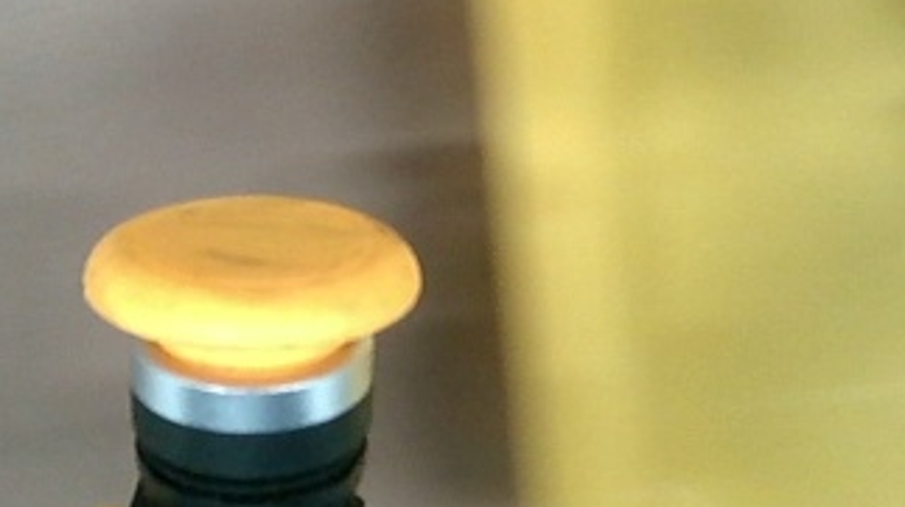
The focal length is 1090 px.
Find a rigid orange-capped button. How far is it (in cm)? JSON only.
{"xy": [256, 289], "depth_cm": 11.7}
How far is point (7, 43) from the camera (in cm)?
21.0
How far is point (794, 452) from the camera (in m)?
0.236
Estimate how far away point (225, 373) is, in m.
0.119
